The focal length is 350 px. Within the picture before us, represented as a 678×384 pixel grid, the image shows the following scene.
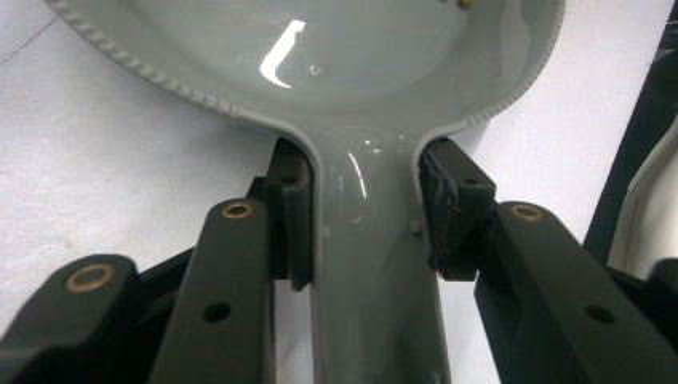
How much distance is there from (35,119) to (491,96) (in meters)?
0.127

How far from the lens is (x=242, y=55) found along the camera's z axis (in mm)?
106

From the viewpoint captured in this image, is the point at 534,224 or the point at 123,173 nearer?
the point at 534,224

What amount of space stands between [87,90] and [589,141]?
19.5 cm

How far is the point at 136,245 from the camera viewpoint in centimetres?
9.7

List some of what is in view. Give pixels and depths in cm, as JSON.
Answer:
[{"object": "pan handle", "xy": [368, 271], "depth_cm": 8.2}]

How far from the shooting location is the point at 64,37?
0.325ft

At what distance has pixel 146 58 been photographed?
0.076 metres

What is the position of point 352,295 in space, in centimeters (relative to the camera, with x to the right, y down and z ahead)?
(0.3, 2.4, 8.0)

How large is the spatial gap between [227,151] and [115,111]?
0.033 m

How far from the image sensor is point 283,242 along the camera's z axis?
0.080m

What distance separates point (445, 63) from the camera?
126mm

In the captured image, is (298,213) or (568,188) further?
(568,188)

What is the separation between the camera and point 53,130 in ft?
0.312

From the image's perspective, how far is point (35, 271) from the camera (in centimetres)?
8.9

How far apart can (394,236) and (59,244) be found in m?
0.088

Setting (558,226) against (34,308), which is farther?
(558,226)

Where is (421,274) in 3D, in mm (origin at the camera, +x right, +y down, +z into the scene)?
(19, 19, 82)
